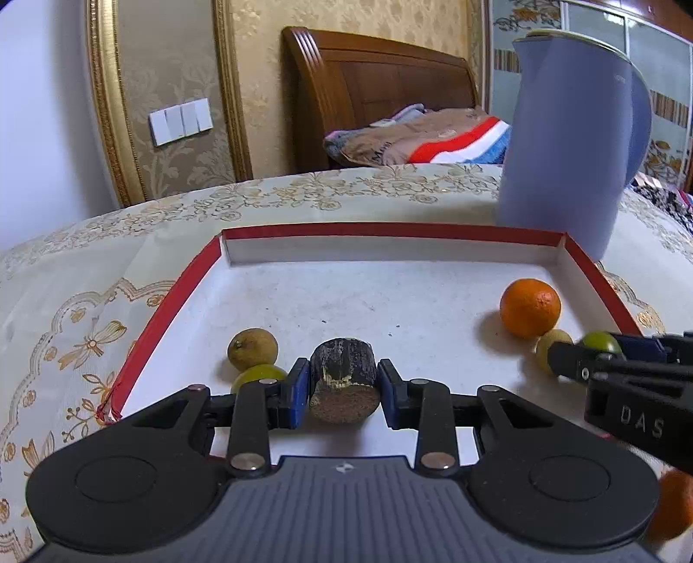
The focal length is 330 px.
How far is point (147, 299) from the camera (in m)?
0.258
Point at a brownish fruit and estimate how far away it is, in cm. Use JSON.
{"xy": [254, 347], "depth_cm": 18.0}
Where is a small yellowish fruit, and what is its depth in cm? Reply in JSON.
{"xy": [557, 335], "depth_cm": 16.8}
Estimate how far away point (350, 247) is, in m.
0.274
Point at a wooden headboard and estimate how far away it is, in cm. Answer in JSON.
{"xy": [354, 81], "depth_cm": 107.4}
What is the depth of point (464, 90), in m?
1.895
